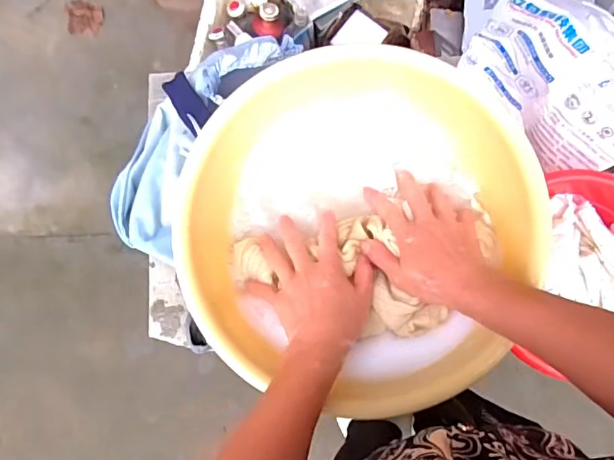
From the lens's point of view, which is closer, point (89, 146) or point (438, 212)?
point (438, 212)

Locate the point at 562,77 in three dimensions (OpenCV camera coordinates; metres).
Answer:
(0.418, -0.250, 0.774)

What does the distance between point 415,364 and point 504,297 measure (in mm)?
120

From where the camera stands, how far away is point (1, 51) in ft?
5.621

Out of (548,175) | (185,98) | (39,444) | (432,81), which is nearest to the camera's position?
(432,81)

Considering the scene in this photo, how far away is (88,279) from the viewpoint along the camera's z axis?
148.3cm

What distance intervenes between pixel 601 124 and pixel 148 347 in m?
1.296

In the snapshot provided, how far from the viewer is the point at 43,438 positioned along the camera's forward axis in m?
1.418

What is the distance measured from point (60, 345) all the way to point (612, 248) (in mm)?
1438

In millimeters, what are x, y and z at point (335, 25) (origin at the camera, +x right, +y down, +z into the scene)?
(75, -528, 1247)

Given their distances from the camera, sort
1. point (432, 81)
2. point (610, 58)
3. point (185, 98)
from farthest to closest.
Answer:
1. point (185, 98)
2. point (610, 58)
3. point (432, 81)

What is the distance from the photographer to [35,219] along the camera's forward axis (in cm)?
155.1

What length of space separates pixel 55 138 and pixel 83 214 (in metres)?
0.286

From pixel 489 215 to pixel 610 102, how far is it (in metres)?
0.368

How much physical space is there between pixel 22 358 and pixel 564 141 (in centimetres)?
153.3

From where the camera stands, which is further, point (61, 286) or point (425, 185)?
point (61, 286)

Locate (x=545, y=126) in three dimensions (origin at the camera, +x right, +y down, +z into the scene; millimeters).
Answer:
(425, -184, 846)

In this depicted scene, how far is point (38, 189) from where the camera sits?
159.0 centimetres

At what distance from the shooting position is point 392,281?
521 mm

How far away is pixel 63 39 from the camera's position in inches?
66.88

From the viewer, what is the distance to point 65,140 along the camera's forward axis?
1615 millimetres

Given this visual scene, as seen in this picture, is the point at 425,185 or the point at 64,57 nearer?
the point at 425,185

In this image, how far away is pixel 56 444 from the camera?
1.386m
